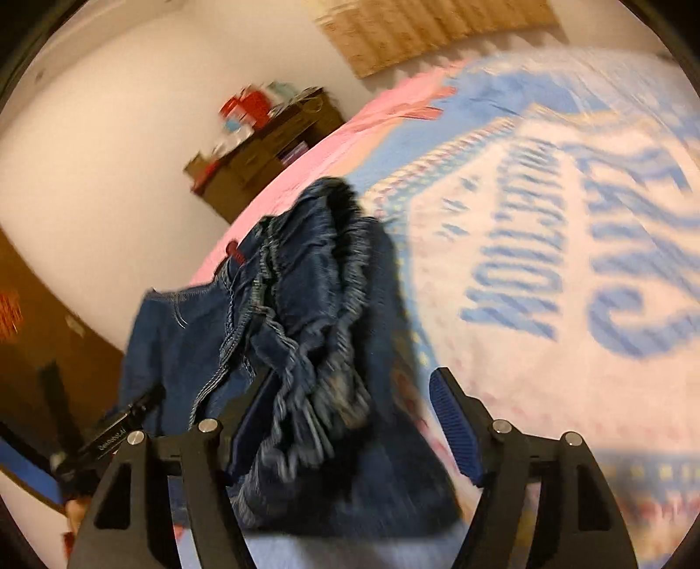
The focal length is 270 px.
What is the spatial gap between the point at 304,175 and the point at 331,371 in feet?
0.963

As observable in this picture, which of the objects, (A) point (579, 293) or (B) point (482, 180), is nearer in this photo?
(A) point (579, 293)

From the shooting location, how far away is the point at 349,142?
32.9 centimetres

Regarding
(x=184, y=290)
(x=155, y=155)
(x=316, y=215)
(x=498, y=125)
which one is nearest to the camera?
(x=316, y=215)

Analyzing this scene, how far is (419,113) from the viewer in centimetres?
31.2

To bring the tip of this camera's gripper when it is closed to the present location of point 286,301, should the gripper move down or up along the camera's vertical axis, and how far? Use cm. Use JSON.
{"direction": "up", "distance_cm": 3.6}

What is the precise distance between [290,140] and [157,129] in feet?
3.502

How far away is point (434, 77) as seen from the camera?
1.597ft

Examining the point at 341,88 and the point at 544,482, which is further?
the point at 341,88

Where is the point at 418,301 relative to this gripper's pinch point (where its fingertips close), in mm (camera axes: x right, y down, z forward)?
(32, -36, 6)

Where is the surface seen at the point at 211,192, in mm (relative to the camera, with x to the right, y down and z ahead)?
(-941, -723, 1506)

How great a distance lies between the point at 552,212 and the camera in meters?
0.113

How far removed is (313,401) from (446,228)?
12.3cm

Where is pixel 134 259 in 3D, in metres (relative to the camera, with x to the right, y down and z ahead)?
(-1.471, -0.279, 1.352)

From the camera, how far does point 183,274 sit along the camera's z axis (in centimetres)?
162.2

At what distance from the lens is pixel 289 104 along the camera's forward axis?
151.4cm

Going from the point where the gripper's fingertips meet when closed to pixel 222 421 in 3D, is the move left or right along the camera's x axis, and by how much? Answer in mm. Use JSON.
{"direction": "left", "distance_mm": 42}

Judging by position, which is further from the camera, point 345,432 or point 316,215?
point 316,215

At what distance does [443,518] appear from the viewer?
6.9 cm

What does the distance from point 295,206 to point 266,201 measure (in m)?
0.208

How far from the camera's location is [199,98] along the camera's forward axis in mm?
1413

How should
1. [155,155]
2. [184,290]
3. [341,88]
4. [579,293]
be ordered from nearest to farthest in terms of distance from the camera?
[579,293], [184,290], [155,155], [341,88]

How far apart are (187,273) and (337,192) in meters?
1.903

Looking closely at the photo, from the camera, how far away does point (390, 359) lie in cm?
10.2

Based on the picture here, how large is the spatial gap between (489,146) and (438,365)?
0.610 ft

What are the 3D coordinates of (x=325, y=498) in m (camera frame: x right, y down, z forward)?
(-0.010, 0.074, 0.080)

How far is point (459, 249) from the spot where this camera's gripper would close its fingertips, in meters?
0.087
